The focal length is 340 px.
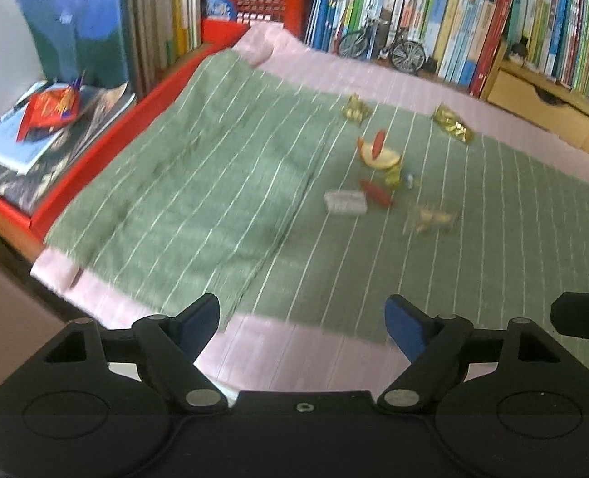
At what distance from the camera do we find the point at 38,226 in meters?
0.282

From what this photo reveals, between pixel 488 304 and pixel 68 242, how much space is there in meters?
0.423

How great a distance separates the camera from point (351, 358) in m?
0.276

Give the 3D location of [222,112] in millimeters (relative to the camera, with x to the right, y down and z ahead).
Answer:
(-98, -169, 428)

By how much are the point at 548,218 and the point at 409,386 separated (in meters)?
0.449

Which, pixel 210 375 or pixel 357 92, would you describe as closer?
pixel 210 375

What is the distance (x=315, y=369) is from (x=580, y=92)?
0.731 metres

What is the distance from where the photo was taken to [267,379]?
0.866ft

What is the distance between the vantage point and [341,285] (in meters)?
0.312

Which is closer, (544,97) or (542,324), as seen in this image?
(542,324)

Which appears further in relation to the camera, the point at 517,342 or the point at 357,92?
the point at 357,92

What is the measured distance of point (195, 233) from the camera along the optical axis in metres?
0.330

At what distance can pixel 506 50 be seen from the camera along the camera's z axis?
0.462 meters

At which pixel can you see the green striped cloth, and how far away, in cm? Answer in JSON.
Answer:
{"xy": [198, 186], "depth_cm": 36.4}

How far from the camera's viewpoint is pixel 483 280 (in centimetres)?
32.0

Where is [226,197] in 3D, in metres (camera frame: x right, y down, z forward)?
(-0.074, -0.044, 0.359)

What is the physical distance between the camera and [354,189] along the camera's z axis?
378 millimetres

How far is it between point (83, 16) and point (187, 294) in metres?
0.406
